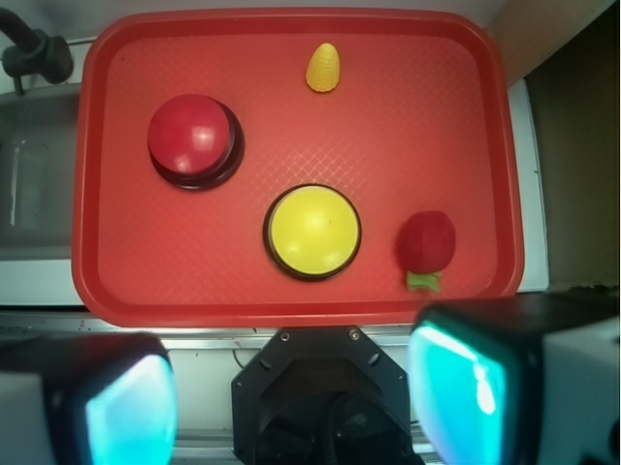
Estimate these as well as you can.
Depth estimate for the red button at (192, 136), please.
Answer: approx. 25.8 centimetres
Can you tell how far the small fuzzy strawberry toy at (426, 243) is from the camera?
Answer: approx. 26.3 centimetres
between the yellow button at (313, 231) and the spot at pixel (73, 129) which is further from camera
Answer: the spot at pixel (73, 129)
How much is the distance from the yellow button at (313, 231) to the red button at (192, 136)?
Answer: approx. 12.5 centimetres
